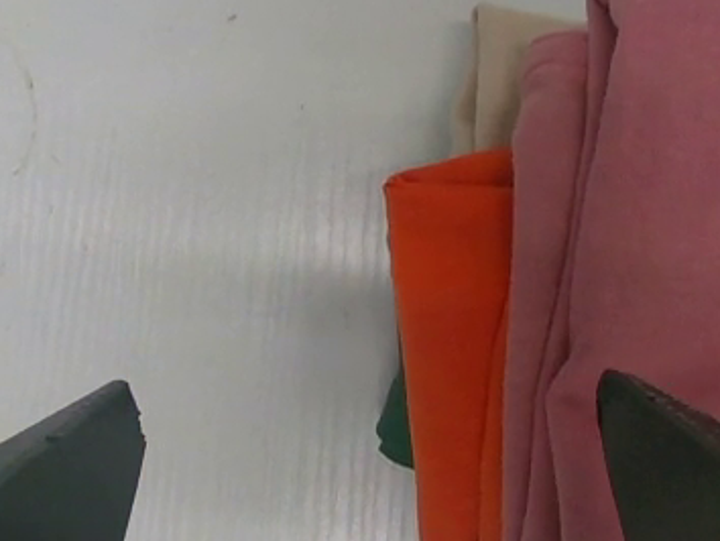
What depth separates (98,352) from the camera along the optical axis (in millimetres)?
263

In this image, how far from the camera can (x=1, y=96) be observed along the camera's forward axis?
26.4cm

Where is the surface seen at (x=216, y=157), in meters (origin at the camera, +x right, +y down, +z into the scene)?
(-0.046, -0.036, 0.257)

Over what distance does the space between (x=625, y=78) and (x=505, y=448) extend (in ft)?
0.287

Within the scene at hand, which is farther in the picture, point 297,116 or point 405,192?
point 297,116

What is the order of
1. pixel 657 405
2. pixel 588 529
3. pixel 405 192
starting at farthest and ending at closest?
pixel 405 192
pixel 588 529
pixel 657 405

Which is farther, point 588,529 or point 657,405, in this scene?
point 588,529

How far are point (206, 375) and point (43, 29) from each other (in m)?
0.125

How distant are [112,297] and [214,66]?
8.3cm

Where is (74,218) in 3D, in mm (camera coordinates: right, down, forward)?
(-94, -17, 263)

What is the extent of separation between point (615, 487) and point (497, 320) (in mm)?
66

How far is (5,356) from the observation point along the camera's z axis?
267 millimetres

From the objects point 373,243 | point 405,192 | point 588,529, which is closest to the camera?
point 588,529

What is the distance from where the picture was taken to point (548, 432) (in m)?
0.178

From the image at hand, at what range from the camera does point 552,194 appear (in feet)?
0.587

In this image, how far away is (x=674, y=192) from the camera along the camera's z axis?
169 millimetres

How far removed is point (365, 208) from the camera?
0.253 m

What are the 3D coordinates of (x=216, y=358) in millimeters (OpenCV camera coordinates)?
(-47, 29, 260)

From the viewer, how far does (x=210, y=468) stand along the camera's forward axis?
0.858ft

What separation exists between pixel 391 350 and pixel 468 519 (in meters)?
0.065

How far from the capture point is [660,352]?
173 mm

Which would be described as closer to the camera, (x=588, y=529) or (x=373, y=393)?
(x=588, y=529)

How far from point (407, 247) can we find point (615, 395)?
7.8 cm
